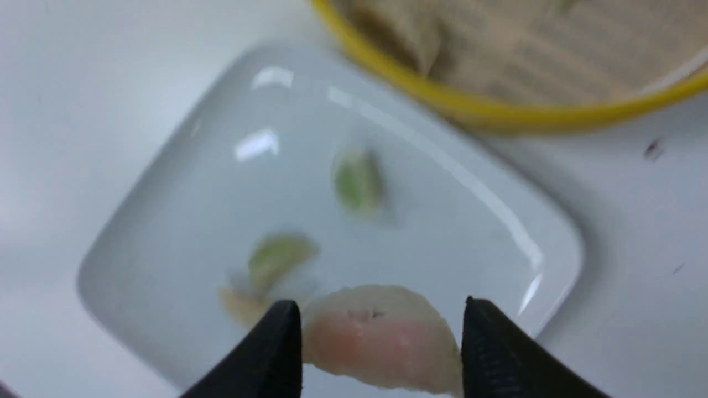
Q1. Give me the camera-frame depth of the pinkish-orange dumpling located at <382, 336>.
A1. About 125 millimetres

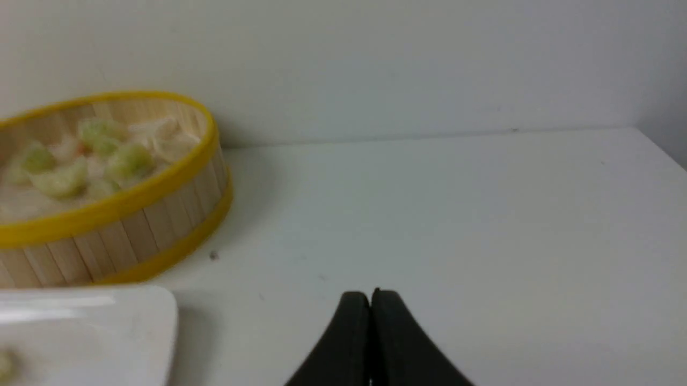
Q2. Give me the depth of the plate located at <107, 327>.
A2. About 346 millimetres

